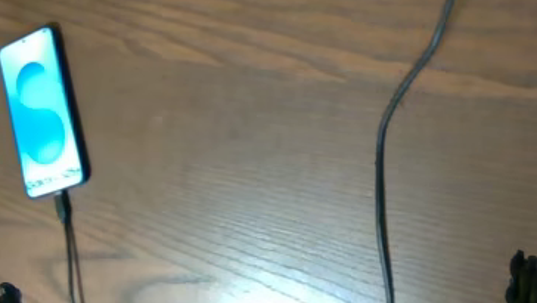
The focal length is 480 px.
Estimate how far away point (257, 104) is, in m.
0.396
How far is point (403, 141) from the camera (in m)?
0.355
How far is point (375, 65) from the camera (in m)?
0.363
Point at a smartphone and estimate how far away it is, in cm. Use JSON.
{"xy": [36, 73], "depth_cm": 46.6}
